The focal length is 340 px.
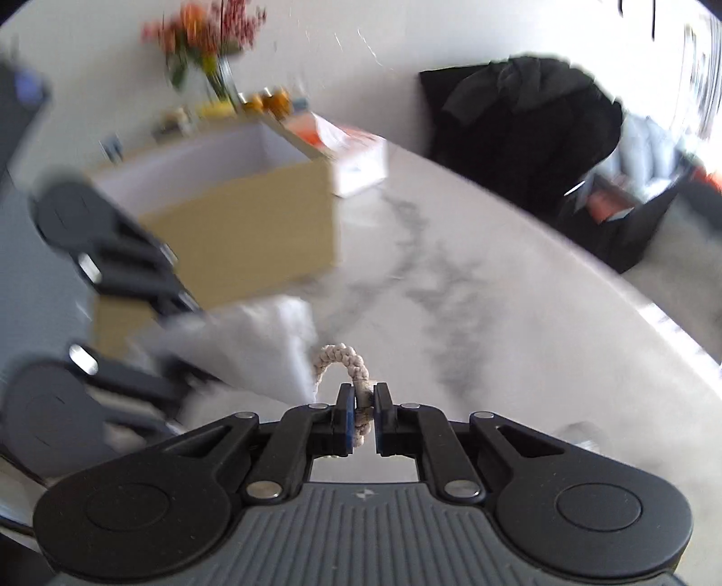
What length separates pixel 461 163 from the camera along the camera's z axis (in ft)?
3.136

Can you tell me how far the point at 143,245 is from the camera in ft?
0.470

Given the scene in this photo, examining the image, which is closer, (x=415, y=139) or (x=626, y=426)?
(x=626, y=426)

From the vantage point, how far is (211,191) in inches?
8.60

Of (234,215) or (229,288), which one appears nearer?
(234,215)

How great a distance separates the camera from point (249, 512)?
4.9cm

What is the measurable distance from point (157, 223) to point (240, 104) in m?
0.642

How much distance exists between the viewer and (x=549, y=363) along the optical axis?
0.248 m

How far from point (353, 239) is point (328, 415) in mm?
295

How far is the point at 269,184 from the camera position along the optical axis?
0.241 metres

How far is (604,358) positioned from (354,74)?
0.930 m

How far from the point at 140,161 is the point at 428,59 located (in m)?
0.927

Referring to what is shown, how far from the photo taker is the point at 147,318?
24.7 cm

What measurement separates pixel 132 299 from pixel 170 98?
2.449 feet

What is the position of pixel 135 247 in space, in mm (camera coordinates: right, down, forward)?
(-112, -32, 136)

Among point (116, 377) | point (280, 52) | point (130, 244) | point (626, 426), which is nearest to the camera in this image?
point (116, 377)

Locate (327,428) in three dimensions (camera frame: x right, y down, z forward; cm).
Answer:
(-1.1, 3.4, 9.4)

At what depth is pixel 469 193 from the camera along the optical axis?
1.514 ft

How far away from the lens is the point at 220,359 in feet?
0.475

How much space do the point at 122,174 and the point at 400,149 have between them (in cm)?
49.2

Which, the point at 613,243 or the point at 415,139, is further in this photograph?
the point at 415,139

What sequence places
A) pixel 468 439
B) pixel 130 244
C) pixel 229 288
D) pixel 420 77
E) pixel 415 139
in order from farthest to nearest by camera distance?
1. pixel 415 139
2. pixel 420 77
3. pixel 229 288
4. pixel 130 244
5. pixel 468 439

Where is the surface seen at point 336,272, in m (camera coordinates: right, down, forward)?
(-0.026, -0.039, 0.330)
